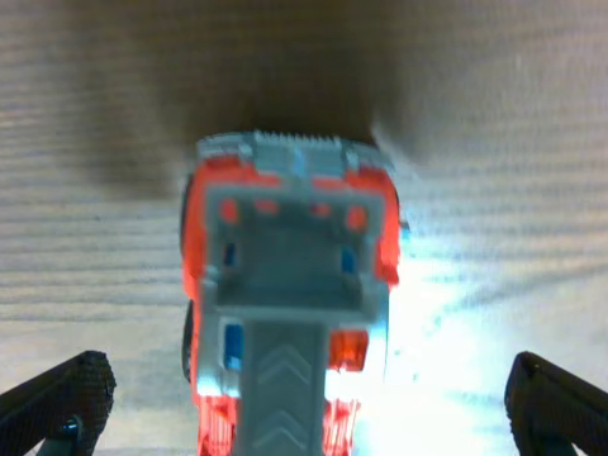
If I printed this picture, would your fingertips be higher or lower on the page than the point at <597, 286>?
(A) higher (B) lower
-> (B) lower
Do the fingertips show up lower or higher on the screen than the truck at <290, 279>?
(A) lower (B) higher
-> (A) lower
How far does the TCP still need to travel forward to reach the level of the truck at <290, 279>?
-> 0.008 m
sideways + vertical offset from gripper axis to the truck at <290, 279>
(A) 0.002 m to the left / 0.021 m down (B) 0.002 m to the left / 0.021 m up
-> (B) 0.002 m to the left / 0.021 m up
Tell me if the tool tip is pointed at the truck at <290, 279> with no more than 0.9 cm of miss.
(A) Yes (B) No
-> (B) No
